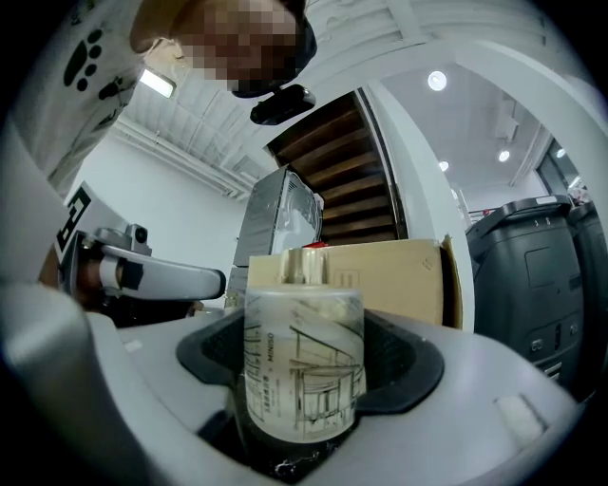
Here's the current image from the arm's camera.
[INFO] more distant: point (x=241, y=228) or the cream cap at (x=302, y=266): point (x=241, y=228)
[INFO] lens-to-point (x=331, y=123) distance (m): 1.28
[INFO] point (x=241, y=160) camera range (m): 1.93
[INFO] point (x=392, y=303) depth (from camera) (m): 0.20
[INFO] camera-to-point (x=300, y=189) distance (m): 1.16
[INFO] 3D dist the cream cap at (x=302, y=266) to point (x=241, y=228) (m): 1.23
